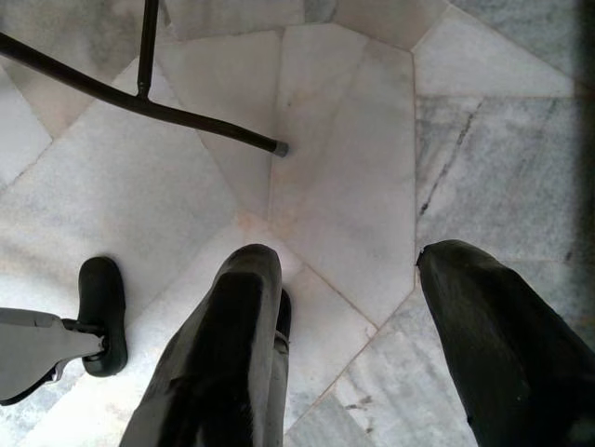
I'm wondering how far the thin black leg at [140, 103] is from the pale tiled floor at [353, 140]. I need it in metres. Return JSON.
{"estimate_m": 0.340}
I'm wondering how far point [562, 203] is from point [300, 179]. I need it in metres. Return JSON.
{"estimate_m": 0.452}
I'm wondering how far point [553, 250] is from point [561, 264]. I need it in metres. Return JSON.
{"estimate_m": 0.028}
